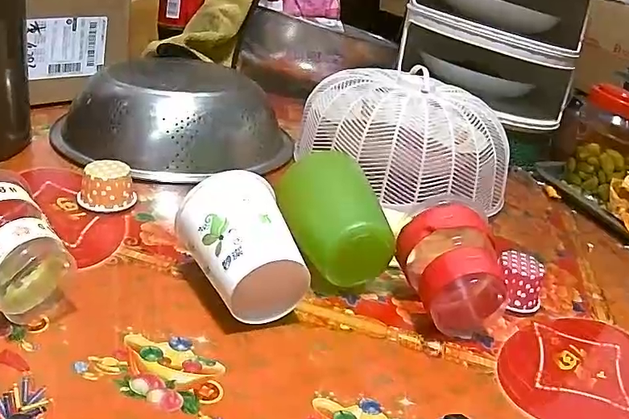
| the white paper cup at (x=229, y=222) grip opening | 0.05 m |
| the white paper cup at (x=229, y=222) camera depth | 0.34 m |
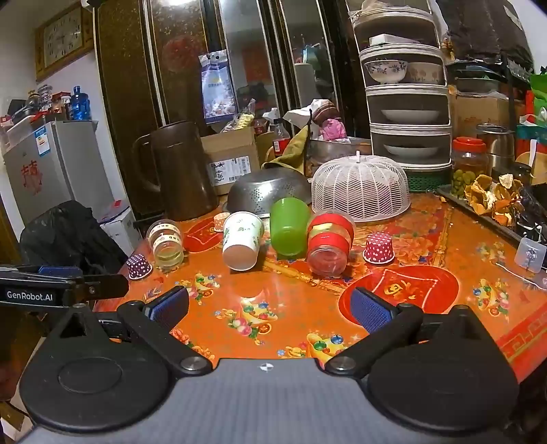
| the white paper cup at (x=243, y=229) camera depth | 0.37 m |
